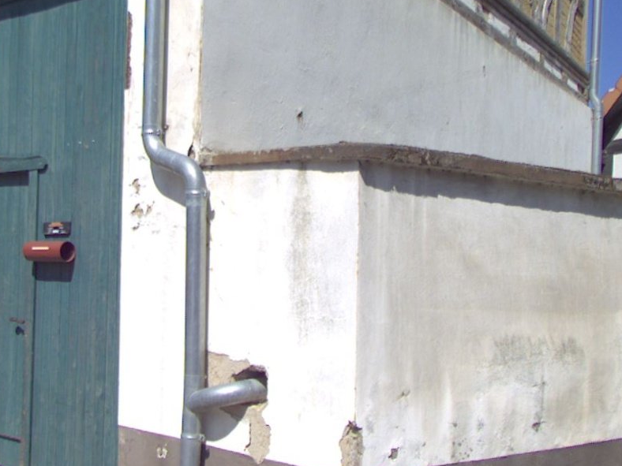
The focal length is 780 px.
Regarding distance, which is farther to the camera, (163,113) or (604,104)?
(604,104)

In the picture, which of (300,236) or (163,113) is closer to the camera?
(300,236)

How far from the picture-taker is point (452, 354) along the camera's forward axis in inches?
144

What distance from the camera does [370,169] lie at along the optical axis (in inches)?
134

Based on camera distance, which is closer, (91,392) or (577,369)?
(577,369)

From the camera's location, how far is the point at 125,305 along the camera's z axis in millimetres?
4129

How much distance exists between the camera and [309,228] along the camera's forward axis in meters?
3.49

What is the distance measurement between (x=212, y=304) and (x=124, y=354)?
0.70 meters

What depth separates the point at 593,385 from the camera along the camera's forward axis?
422 cm

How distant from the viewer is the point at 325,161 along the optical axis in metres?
3.48

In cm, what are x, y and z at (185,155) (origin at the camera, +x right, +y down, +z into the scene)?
(-61, -36, 377)

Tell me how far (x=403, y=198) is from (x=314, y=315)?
2.08 feet

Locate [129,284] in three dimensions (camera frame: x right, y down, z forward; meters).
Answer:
(-0.98, 0.27, 4.14)

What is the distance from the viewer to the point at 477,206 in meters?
3.84

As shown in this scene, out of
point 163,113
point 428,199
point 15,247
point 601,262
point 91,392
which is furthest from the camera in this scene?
point 15,247

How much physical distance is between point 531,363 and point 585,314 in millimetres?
523

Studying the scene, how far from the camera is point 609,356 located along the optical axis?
4.34 metres

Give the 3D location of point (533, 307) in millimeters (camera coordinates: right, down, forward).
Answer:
(1088, 362, 4005)

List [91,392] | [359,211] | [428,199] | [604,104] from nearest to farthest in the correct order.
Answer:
1. [359,211]
2. [428,199]
3. [91,392]
4. [604,104]

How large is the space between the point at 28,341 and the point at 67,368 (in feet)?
1.41

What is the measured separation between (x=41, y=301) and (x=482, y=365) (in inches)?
112

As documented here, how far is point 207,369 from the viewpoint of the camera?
376 cm

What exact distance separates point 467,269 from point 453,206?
290mm
